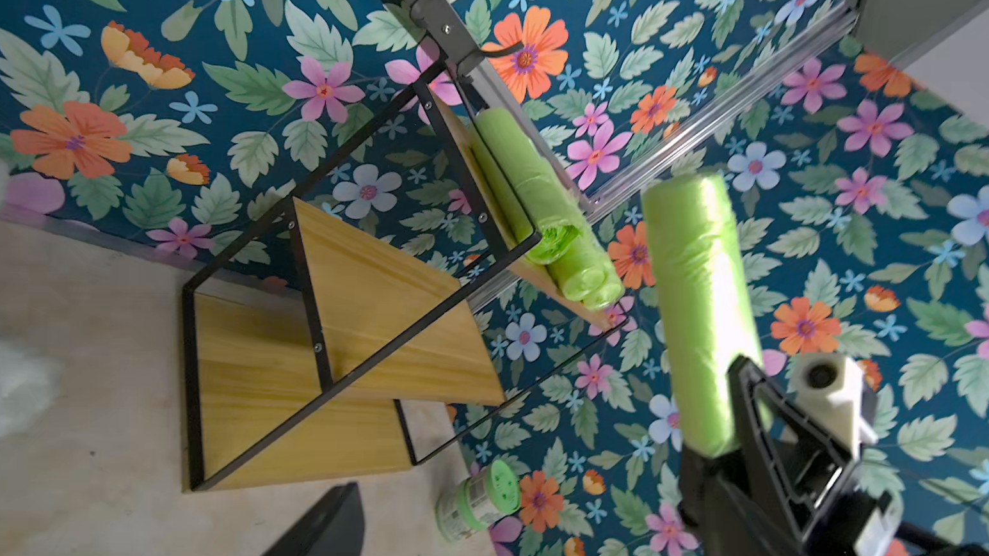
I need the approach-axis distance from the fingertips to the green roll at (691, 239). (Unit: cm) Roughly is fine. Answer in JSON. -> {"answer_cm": 13}
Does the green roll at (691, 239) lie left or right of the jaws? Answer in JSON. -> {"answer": "right"}
